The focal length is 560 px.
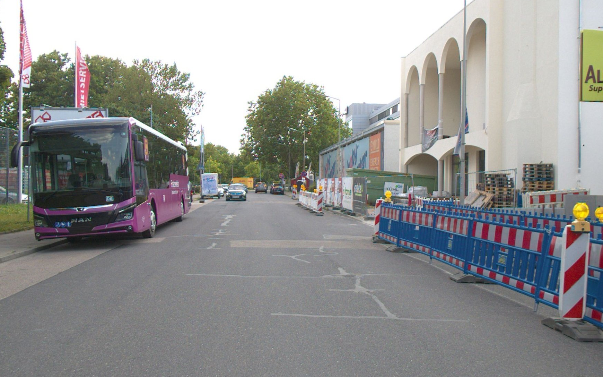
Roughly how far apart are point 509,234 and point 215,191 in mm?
51923

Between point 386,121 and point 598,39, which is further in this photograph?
point 386,121

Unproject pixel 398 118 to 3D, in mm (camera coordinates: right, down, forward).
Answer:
(9089, -6300, 52564)

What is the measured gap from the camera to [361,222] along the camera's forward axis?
23030mm

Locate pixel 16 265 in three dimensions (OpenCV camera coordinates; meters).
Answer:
(-5.75, 1.47, 11.32)

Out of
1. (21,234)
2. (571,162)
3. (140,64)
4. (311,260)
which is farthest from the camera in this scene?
(140,64)

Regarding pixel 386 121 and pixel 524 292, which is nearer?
pixel 524 292

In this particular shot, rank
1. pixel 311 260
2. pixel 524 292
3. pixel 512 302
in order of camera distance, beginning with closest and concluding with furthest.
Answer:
pixel 512 302 → pixel 524 292 → pixel 311 260

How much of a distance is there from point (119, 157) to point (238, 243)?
176 inches

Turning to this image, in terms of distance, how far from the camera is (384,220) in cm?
1581

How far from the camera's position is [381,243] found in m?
15.1

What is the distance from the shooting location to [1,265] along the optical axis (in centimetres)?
1141

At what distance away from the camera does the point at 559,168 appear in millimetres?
24224

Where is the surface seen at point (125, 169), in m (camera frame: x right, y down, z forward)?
(-4.88, -0.51, 15.52)

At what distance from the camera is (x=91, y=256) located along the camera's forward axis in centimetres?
1216

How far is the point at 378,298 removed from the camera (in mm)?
7623

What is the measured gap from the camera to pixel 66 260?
11597mm

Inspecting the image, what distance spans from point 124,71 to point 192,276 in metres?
75.4

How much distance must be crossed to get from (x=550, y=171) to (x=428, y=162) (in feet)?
74.3

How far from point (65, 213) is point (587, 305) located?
11.7 metres

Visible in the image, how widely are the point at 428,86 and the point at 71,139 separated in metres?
37.5

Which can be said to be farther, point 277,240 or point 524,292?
point 277,240

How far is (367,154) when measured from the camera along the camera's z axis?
61.1 meters
